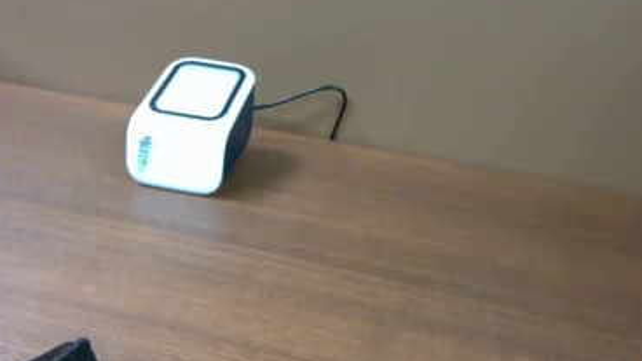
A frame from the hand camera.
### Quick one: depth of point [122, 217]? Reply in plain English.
I'd say 0.47 m.

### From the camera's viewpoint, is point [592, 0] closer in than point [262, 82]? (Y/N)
Y.

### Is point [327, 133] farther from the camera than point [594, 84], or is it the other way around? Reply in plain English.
Looks like point [327, 133].

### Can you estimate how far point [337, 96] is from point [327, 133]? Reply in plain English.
0.05 m or so.

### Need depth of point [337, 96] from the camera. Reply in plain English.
The camera is 0.62 m from point [337, 96].

